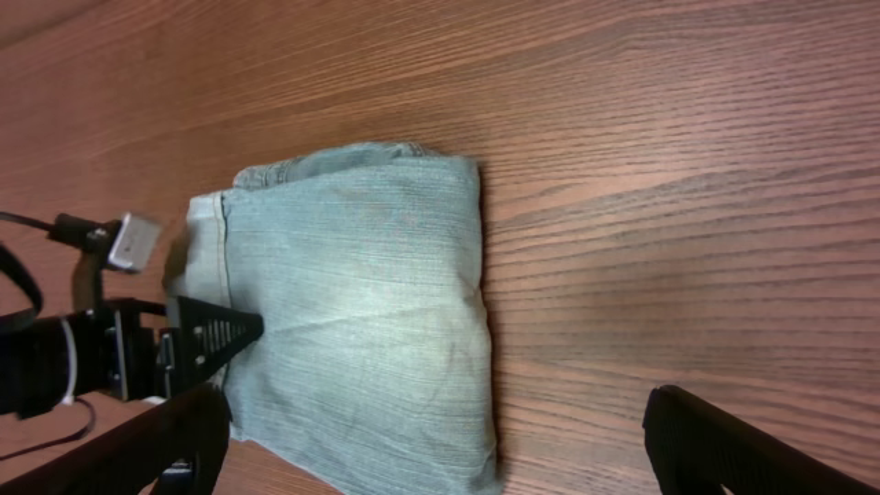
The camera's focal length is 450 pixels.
(1) Lateral offset direction of the denim relative to the TCP: left or right?
Solution: left
(2) how much further does the gripper need to advance to be level with the denim
Solution: approximately 24.3 cm
